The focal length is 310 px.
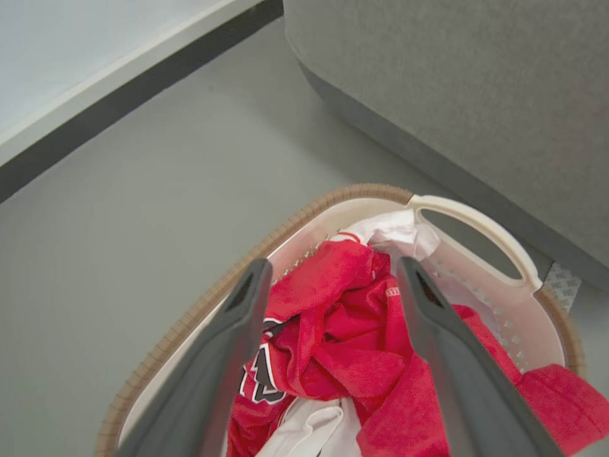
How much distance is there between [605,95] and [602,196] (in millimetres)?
85

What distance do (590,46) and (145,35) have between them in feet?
1.701

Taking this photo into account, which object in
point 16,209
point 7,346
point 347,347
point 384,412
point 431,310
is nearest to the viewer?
point 431,310

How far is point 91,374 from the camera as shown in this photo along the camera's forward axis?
34.0 cm

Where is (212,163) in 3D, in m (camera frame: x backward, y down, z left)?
(-0.460, -0.093, 0.132)

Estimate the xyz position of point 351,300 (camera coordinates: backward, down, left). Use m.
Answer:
(-0.244, 0.058, -0.038)

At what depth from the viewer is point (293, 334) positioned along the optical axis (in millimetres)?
230

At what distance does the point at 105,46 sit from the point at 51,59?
0.225 feet

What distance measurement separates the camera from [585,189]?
0.758 feet

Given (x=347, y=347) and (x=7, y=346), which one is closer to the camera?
(x=347, y=347)

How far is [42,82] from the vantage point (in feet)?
1.316

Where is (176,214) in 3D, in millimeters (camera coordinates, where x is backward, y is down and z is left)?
(-425, -18, 170)

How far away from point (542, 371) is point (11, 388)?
50.8 centimetres

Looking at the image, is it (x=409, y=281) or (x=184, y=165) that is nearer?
(x=409, y=281)

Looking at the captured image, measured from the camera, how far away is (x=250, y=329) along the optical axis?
82mm

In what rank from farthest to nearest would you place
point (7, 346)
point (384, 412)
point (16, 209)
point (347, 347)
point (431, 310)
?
point (16, 209)
point (7, 346)
point (347, 347)
point (384, 412)
point (431, 310)

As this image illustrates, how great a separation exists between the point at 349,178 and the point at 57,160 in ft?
1.389

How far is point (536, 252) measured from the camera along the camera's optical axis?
37.5 cm

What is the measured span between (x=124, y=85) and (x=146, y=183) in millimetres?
153

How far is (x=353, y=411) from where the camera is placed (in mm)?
209

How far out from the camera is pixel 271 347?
0.755 ft

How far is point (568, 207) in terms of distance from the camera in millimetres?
253

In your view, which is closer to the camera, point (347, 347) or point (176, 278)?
point (347, 347)
